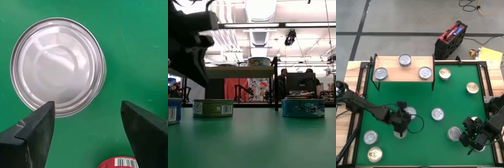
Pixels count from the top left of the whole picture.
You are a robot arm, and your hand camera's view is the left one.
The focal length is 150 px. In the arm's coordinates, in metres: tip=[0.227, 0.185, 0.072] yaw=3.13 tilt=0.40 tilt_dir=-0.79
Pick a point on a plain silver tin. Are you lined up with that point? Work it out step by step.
Plain silver tin: pixel (58, 66)
Going straight down, the gripper lands at: (104, 93)
Gap right in the picture ~ -0.031 m
Gap up in the picture ~ 0.031 m
Picture right, in the arm's axes = (cos(yaw), sin(yaw)) = (cos(3.13), sin(3.13)) = (-1.000, 0.012)
Picture up, in the arm's axes = (-sin(yaw), cos(yaw)) = (-0.012, -1.000)
Move = gap right * picture right + gap up * picture up = -0.031 * (-1.000, 0.012) + 0.031 * (-0.012, -1.000) = (0.031, -0.031) m
Goal = tip + move = (0.227, 0.185) + (0.031, -0.031) = (0.258, 0.154) m
Distance to move = sqrt(0.031**2 + (-0.031)**2) = 0.044 m
Lined up (within 0.02 m)? 0.044 >= 0.02, so no
